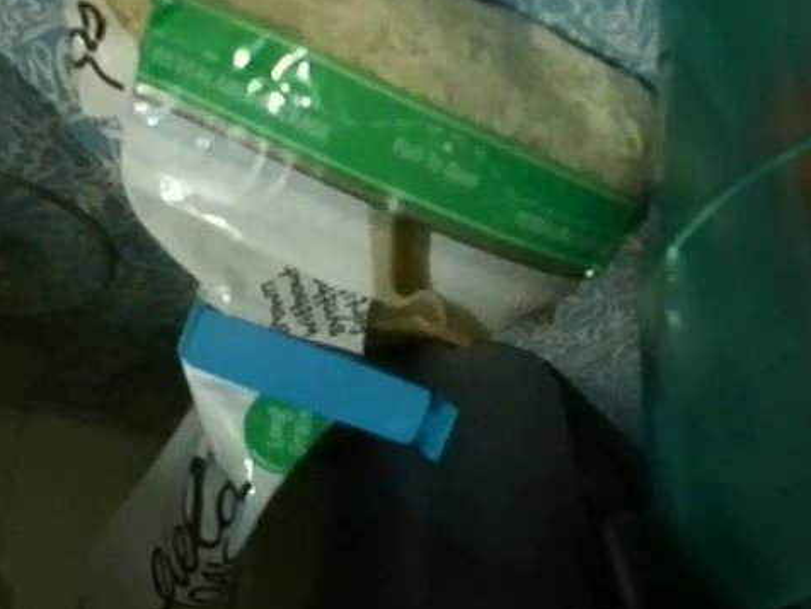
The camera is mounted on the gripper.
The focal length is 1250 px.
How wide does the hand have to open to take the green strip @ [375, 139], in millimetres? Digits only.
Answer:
19
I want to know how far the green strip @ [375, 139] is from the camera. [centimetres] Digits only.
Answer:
22.7
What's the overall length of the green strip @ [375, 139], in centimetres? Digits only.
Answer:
9.9
